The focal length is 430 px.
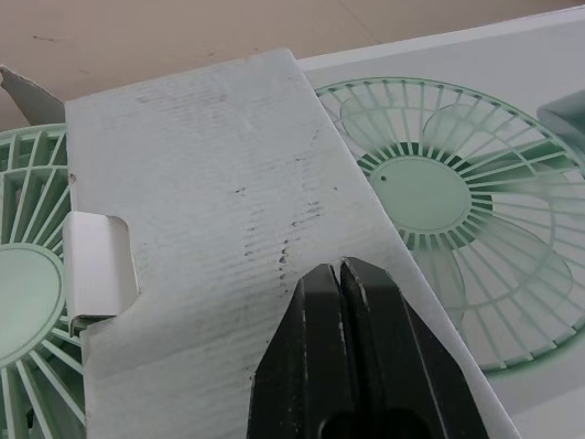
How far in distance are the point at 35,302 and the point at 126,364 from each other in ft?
0.115

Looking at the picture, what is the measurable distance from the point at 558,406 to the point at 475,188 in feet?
0.204

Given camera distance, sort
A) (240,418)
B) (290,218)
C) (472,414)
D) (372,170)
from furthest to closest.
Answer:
(372,170), (290,218), (240,418), (472,414)

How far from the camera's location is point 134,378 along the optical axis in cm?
9.3

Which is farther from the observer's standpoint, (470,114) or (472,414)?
(470,114)

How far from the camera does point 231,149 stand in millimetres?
125

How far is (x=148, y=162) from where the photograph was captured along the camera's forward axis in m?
0.125

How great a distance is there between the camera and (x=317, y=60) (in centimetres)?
16.6

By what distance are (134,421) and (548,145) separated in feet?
0.462

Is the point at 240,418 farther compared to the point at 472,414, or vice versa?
the point at 240,418

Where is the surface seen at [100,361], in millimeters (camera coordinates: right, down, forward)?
(-42, 31, 95)

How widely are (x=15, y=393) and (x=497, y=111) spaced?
0.161 meters

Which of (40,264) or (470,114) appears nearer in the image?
(40,264)

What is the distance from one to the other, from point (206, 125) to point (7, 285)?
69 millimetres

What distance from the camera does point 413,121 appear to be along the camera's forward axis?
14.5 cm

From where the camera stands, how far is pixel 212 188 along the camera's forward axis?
0.118 metres

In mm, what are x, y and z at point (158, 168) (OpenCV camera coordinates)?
(-38, -14, 124)

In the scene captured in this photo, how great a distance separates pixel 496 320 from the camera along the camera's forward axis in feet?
0.336

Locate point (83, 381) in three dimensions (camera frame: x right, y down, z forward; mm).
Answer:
(-49, 38, 102)

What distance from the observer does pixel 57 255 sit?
120 mm

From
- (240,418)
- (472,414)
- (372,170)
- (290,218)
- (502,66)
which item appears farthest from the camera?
(502,66)

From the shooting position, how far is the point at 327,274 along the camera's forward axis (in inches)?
3.66

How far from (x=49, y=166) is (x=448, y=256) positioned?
0.402ft
